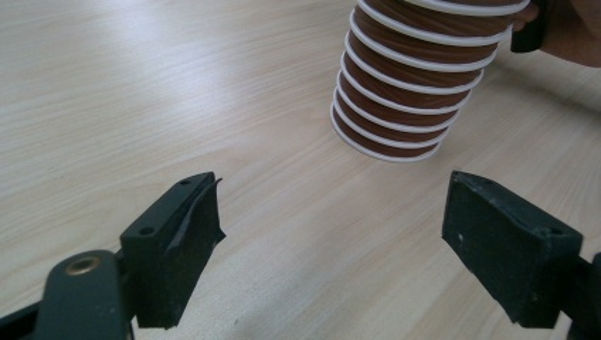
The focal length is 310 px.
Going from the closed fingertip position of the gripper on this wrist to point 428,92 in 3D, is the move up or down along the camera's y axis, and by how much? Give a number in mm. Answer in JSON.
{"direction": "up", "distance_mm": 50}

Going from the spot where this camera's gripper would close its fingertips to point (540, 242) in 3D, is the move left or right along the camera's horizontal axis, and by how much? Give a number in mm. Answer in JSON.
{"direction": "right", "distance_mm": 40}

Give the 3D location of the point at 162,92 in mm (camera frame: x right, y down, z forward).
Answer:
(-110, -62, 243)

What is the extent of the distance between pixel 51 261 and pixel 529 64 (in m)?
0.444

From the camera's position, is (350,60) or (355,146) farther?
(355,146)

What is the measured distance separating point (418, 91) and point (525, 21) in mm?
171

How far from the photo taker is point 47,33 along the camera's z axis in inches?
11.12

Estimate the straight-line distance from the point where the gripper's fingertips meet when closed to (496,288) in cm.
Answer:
5.9

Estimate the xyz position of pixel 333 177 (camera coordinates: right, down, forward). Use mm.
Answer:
(22, 5, 204)

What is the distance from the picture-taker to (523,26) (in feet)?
0.855

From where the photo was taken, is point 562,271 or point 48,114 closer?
point 562,271

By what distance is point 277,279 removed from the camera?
0.158 meters

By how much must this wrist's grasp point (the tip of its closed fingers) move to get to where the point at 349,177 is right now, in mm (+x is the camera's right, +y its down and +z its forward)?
(23, -2, 92)

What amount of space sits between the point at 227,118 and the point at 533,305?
0.681ft

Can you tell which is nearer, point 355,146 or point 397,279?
point 397,279

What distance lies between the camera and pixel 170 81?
0.831ft

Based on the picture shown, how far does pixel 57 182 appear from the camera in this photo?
0.597ft

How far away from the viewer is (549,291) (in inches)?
2.60

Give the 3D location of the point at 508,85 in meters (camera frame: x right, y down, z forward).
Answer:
(0.204, -0.083, 0.300)

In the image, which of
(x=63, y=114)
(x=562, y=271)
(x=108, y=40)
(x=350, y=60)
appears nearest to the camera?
(x=562, y=271)

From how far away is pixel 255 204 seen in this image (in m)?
0.185

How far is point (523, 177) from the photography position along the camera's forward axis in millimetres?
221

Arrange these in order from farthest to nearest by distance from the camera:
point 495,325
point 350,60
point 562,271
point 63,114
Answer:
1. point 63,114
2. point 350,60
3. point 495,325
4. point 562,271

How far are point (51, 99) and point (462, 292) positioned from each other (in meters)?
0.302

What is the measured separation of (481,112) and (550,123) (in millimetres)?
62

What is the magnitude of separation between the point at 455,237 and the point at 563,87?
32.2 cm

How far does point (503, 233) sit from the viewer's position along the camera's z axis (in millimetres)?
73
